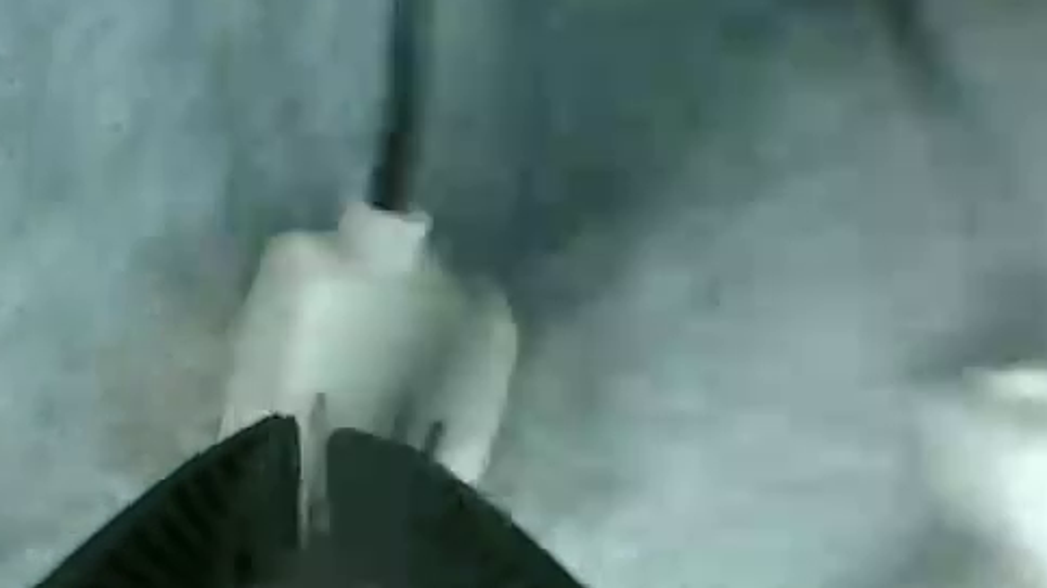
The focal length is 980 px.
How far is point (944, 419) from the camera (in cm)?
12.3
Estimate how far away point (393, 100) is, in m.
0.102
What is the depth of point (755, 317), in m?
0.115
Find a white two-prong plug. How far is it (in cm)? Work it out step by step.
Location: (369, 322)
Opposite edges: (243, 308), (515, 360)
Size in the image = √((515 − 243)² + (360 − 308)²) = 277 px
True size ≈ 3.2 cm
Distance from the camera = focal length × true size ÷ size in the image = 980 × 3.2 ÷ 277 = 11.3 cm
